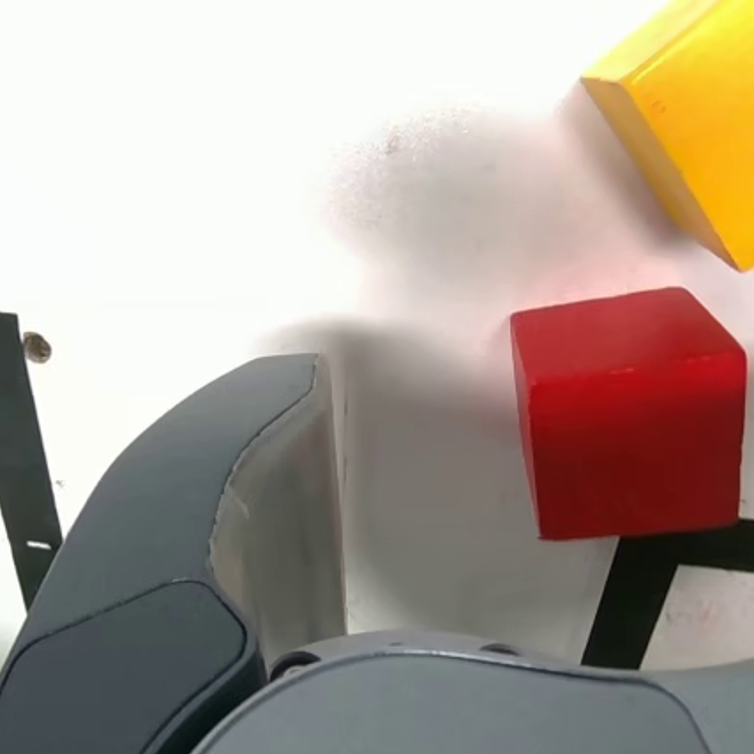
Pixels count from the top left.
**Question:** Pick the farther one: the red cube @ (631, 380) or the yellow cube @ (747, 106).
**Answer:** the red cube

